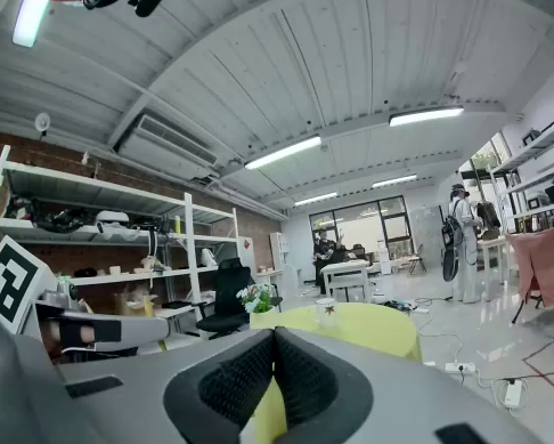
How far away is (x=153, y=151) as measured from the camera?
215.2 centimetres

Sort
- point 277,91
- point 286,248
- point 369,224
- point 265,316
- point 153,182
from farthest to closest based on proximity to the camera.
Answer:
point 286,248
point 369,224
point 153,182
point 277,91
point 265,316

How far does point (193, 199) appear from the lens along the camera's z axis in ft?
10.885

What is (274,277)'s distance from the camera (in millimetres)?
4748

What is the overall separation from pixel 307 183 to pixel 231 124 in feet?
9.846

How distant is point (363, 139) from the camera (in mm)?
3213

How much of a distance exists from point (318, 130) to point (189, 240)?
106.43 inches

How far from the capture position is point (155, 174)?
8.294ft

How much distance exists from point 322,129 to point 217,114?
67.26 inches

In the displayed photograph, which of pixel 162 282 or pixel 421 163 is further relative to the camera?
pixel 421 163

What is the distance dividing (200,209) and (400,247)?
19.213 ft

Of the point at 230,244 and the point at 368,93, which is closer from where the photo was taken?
the point at 368,93

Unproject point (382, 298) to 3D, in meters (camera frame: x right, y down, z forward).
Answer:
(1.600, 1.115, 2.213)

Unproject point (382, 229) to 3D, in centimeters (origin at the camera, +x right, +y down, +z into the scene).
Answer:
(344.8, 20.2, 517.0)

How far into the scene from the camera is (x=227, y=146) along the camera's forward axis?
2.541 meters

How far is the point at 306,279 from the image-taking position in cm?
595.7

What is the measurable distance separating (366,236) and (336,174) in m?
2.310

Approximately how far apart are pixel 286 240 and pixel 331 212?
189.7cm

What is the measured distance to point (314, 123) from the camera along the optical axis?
8.913ft

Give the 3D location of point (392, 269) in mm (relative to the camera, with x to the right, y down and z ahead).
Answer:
(3854, 1508, 4980)

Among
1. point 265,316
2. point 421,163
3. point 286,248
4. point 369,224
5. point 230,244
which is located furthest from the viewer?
point 286,248

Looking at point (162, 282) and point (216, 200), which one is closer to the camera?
point (162, 282)

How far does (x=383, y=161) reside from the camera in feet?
13.575
